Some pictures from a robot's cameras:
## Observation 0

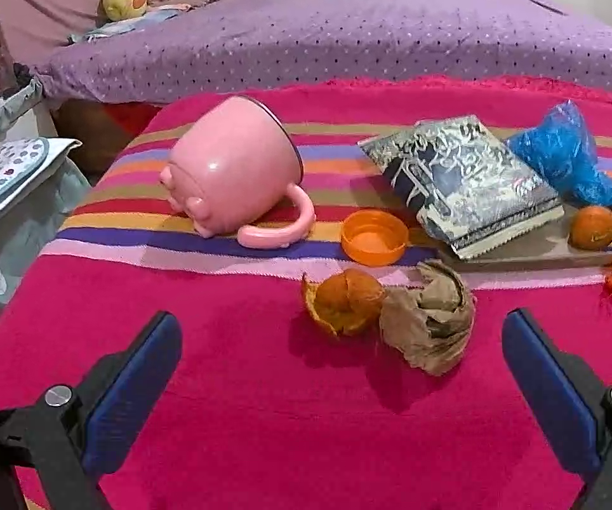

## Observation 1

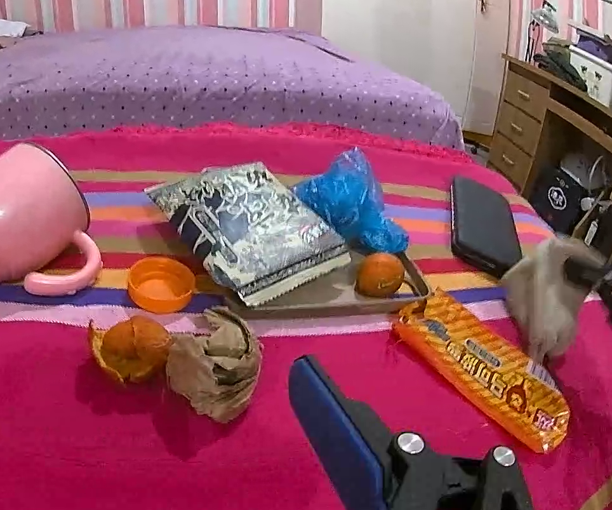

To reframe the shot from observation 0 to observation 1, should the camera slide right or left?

right

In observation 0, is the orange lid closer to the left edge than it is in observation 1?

no

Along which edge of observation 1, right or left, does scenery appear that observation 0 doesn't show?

right

